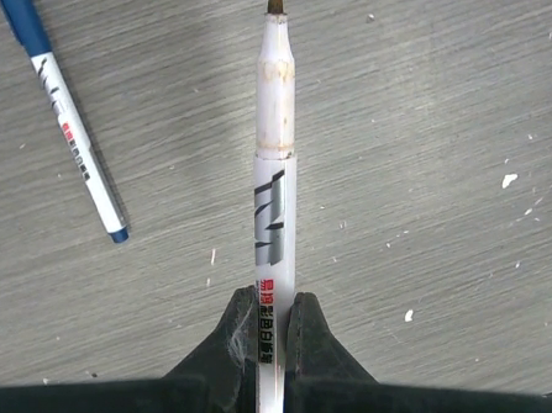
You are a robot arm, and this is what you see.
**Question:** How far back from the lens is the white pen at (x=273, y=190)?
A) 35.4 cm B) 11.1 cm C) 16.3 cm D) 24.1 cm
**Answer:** B

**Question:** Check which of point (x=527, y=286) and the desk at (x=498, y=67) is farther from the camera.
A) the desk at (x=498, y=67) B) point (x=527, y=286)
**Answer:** B

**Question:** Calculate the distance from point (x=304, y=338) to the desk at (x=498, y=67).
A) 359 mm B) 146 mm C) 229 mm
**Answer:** C

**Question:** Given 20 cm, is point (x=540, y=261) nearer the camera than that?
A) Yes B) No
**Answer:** B

